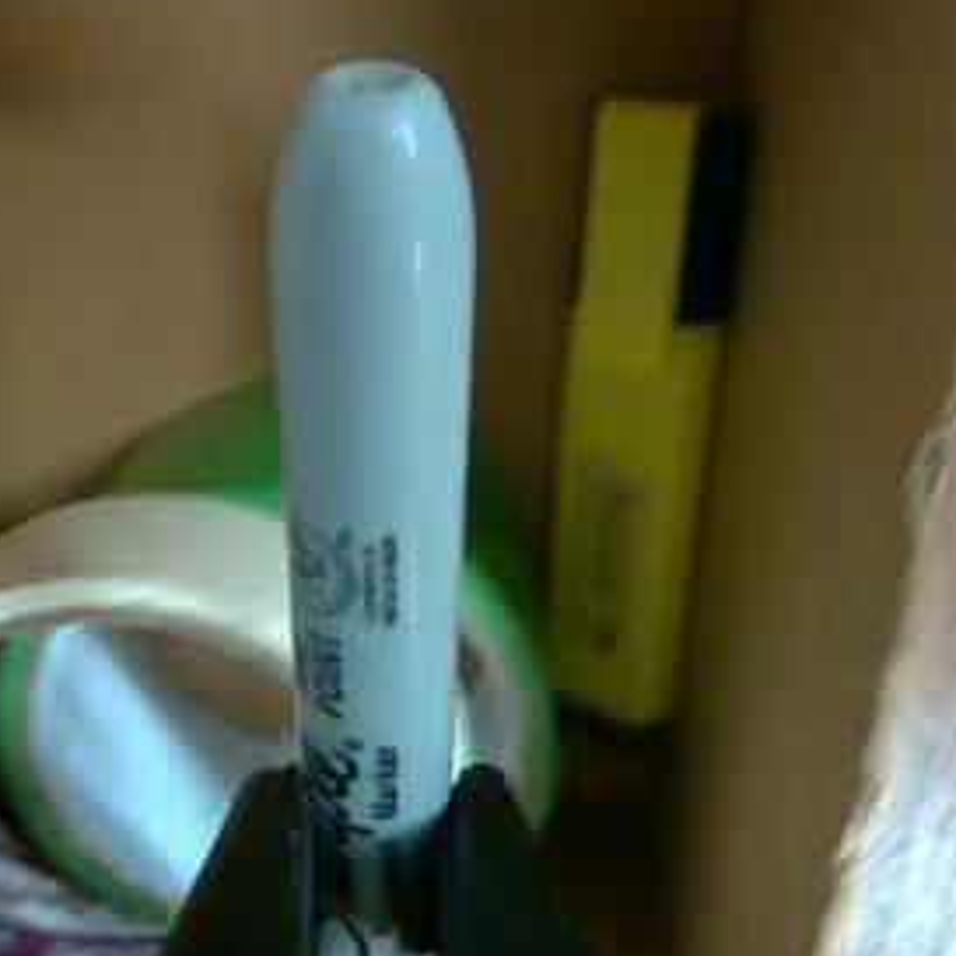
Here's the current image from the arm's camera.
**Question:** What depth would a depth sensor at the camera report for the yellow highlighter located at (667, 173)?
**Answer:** The distance from the camera to the yellow highlighter located at (667, 173) is 0.172 m.

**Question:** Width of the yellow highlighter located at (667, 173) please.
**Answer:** Side to side, the width of the yellow highlighter located at (667, 173) is about 0.024 m.

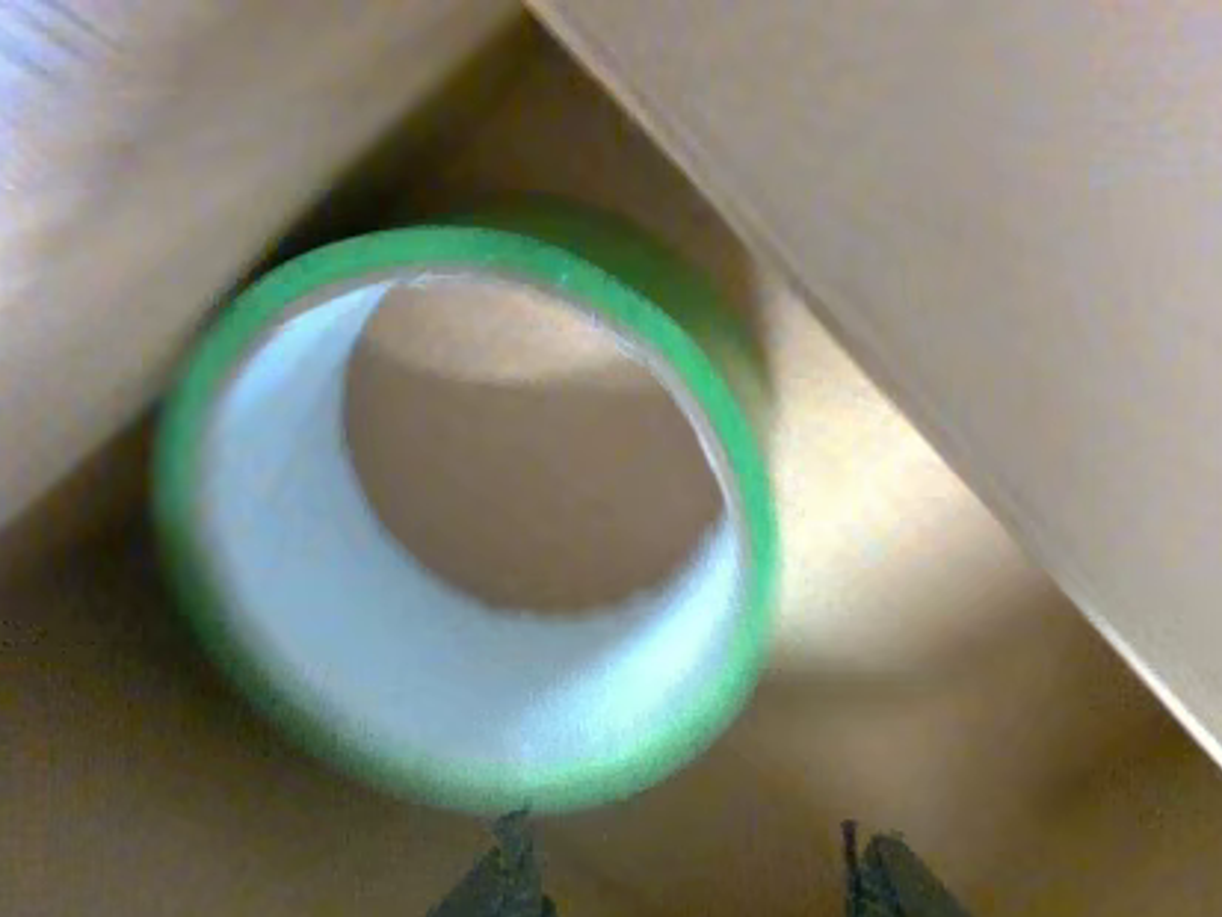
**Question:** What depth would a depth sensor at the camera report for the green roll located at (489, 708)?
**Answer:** The distance from the camera to the green roll located at (489, 708) is 0.174 m.

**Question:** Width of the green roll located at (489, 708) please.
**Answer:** Side to side, the width of the green roll located at (489, 708) is about 0.089 m.

